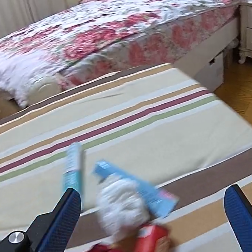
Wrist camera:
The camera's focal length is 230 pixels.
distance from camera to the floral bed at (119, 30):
753 millimetres.
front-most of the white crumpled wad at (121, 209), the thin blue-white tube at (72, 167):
The white crumpled wad.
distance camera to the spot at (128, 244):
170 millimetres.
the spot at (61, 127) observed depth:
328 millimetres.
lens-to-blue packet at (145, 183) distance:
208 millimetres.
